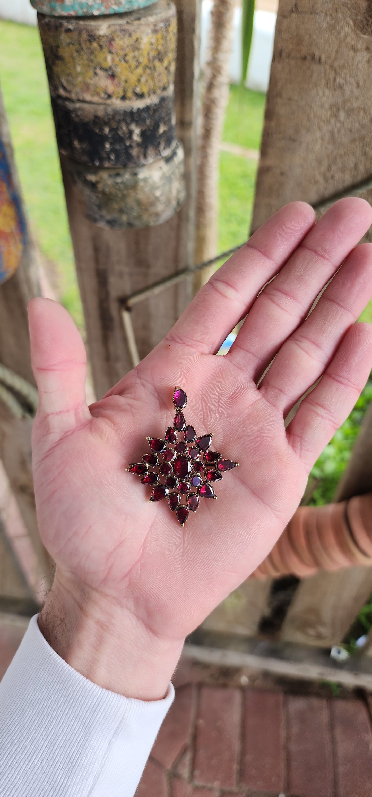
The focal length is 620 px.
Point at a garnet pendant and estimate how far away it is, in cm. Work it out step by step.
Pixel: (182, 465)
Opposite edges: (180, 387), (182, 524)
Apparent span = √((182 − 180)² + (524 − 387)²) = 137 px
True span ≈ 5.1 cm
Depth = focal length × true span ÷ apparent span = 620 × 5.1 ÷ 137 = 23.1 cm
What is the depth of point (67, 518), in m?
0.220
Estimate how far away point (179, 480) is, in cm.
23.2
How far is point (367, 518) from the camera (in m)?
0.278
